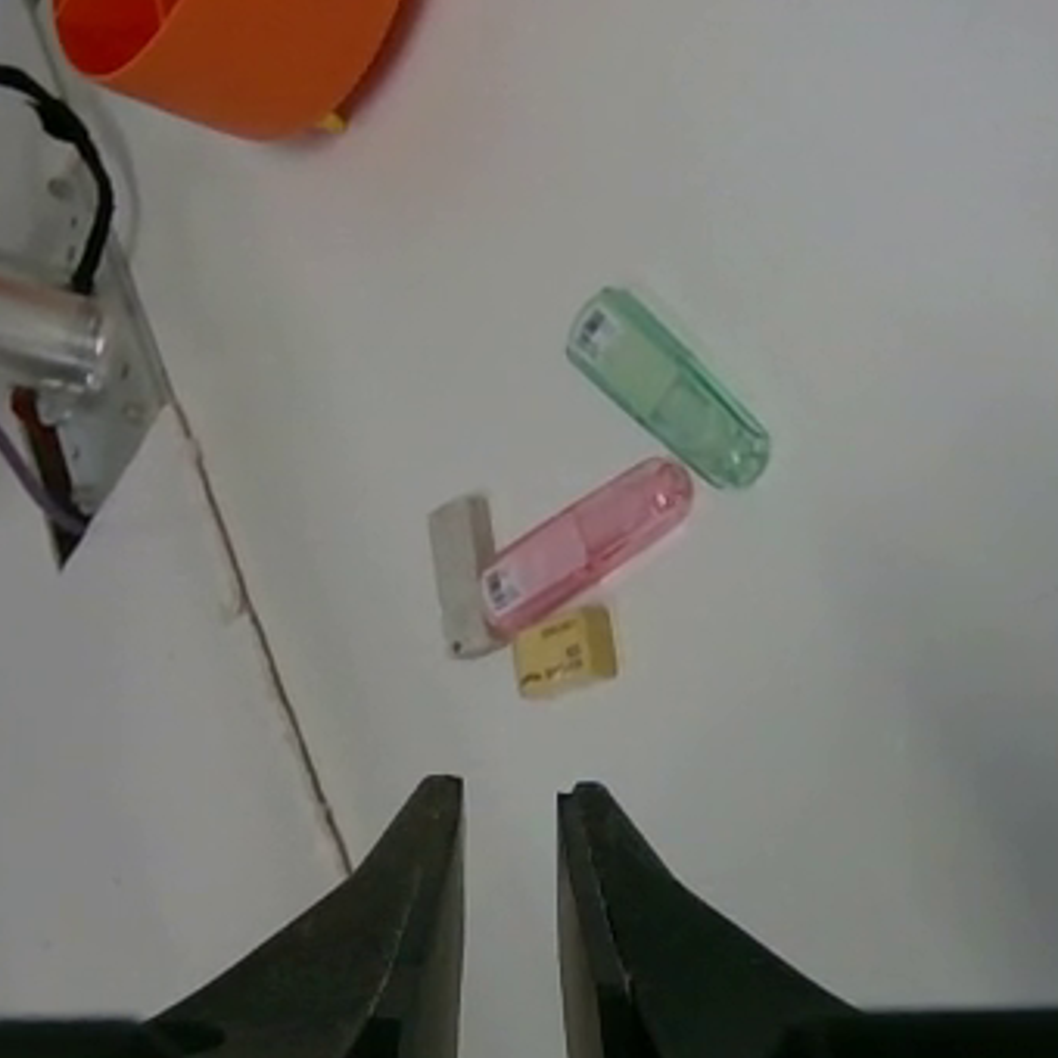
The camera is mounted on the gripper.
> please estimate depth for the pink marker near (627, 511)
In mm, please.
372 millimeters.
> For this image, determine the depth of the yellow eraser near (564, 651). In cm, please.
38.3 centimeters.
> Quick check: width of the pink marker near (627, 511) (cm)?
2.5 centimeters.
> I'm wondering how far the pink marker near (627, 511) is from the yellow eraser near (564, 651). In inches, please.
1.9 inches.
